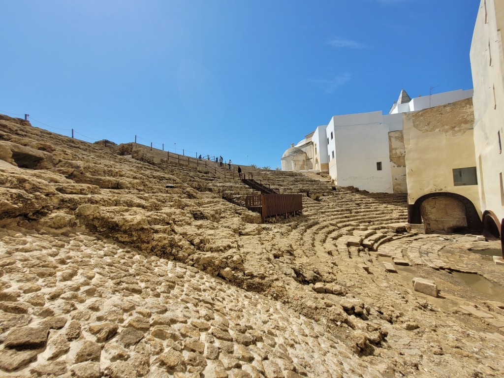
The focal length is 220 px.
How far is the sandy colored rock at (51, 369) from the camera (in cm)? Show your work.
Edges: (30, 370), (67, 368)
Real size ≈ 27.9 cm
Apparent size = √((67 − 30)² + (370 − 368)²) = 37 px
Depth = focal length × real size ÷ apparent size = 220 × 27.9 ÷ 37 = 165.9 cm
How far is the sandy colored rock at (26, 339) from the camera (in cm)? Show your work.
Edges: (4, 339), (48, 337)
Real size ≈ 36.0 cm
Apparent size = √((48 − 4)² + (339 − 337)²) = 44 px
Depth = focal length × real size ÷ apparent size = 220 × 36.0 ÷ 44 = 180.0 cm
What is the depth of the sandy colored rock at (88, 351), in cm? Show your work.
Edges: (76, 354), (100, 354)
Real size ≈ 20.7 cm
Apparent size = 100 − 76 = 24 px
Depth = focal length × real size ÷ apparent size = 220 × 20.7 ÷ 24 = 189.8 cm
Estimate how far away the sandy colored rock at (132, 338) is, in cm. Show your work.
Edges: (119, 337), (143, 337)
Real size ≈ 24.6 cm
Apparent size = 143 − 119 = 24 px
Depth = focal length × real size ÷ apparent size = 220 × 24.6 ÷ 24 = 225.5 cm
